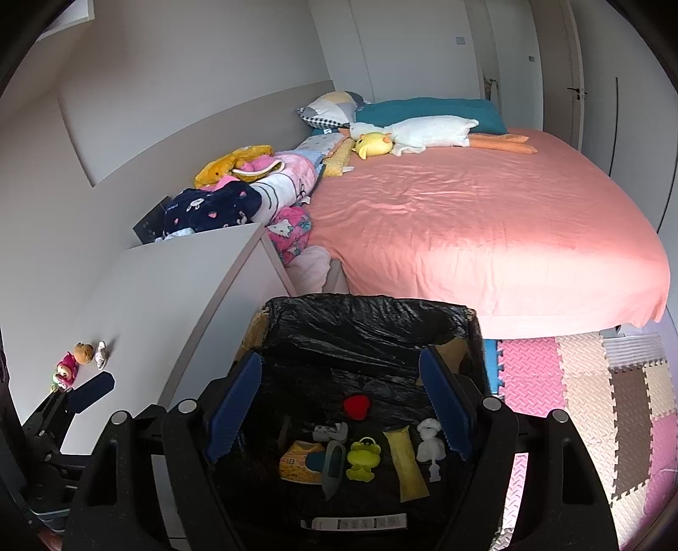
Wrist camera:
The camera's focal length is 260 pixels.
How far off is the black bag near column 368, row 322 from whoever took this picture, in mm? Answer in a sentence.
The distance from the camera to the black bag near column 368, row 322 is 360 mm.
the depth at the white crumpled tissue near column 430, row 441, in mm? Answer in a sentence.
The white crumpled tissue near column 430, row 441 appears at a camera distance of 348 mm.
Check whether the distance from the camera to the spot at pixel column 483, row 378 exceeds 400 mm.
Nope
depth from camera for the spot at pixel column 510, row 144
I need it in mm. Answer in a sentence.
In this image, the depth of the spot at pixel column 510, row 144 is roughly 1031 mm.
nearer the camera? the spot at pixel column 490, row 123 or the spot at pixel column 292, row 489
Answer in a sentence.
Between the spot at pixel column 292, row 489 and the spot at pixel column 490, row 123, the nearer to the camera turns out to be the spot at pixel column 292, row 489.
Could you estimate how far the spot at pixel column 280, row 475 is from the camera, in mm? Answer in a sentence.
The distance between the lens and the spot at pixel column 280, row 475 is 353 mm.
